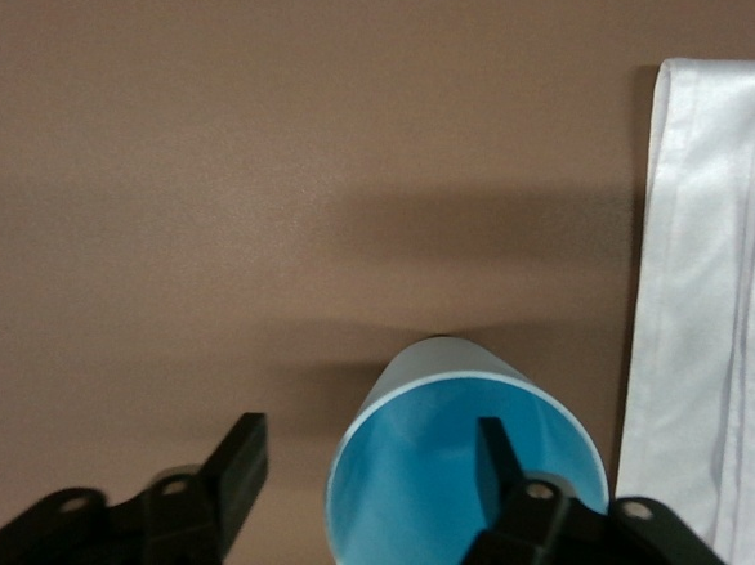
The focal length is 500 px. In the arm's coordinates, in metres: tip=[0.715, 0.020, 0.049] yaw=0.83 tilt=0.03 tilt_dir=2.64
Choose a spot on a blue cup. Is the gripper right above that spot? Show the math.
Blue cup: pixel (402, 488)
Going straight down, the gripper lands at: (379, 399)
Gap right in the image ~ 0.010 m
Gap up in the image ~ -0.027 m
Image right, in the arm's axes = (cos(yaw), sin(yaw)) = (cos(0.83), sin(0.83)) = (0.675, 0.738)
Image up, in the arm's axes = (-sin(yaw), cos(yaw)) = (-0.738, 0.675)
Move = gap right * image right + gap up * image up = 0.010 * (0.675, 0.738) + (-0.027) * (-0.738, 0.675) = (0.027, -0.011) m
Target = tip + move = (0.715, 0.020) + (0.027, -0.011) = (0.742, 0.009) m
Length of the move = sqrt(0.027**2 + (-0.011)**2) = 0.029 m
Lined up (within 0.02 m)? 0.029 >= 0.02, so no
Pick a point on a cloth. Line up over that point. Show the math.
Cloth: pixel (716, 420)
Going straight down, the gripper lands at: (379, 399)
Gap right in the image ~ 0.145 m
Gap up in the image ~ -0.011 m
Image right, in the arm's axes = (cos(yaw), sin(yaw)) = (cos(0.83), sin(0.83)) = (0.675, 0.738)
Image up, in the arm's axes = (-sin(yaw), cos(yaw)) = (-0.738, 0.675)
Move = gap right * image right + gap up * image up = 0.145 * (0.675, 0.738) + (-0.011) * (-0.738, 0.675) = (0.106, 0.100) m
Target = tip + move = (0.715, 0.020) + (0.106, 0.100) = (0.821, 0.120) m
Length of the move = sqrt(0.106**2 + 0.100**2) = 0.146 m
Already lined up (within 0.02 m)? 0.146 >= 0.02, so no
